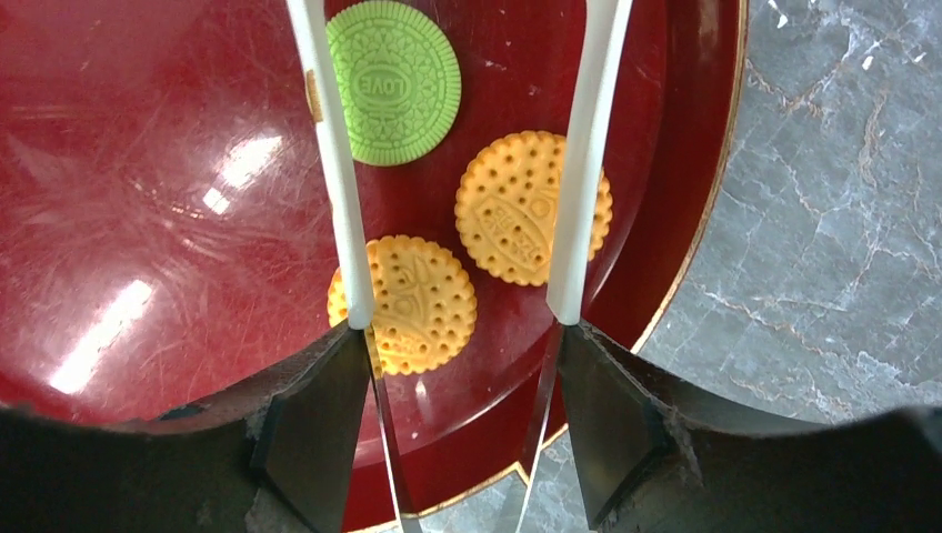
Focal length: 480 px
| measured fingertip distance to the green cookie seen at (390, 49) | 8 centimeters. |
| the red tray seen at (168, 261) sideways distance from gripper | Left 10 centimeters. |
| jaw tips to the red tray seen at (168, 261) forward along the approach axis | 2 centimeters. |
